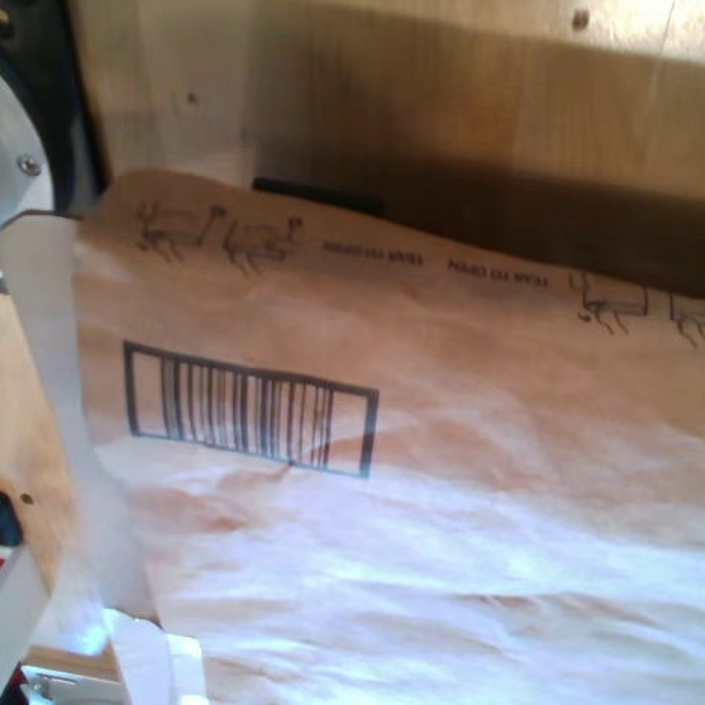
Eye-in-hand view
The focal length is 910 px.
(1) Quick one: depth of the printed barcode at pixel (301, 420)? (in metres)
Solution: roughly 0.259 m
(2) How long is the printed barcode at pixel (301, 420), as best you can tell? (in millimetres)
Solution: roughly 73 mm
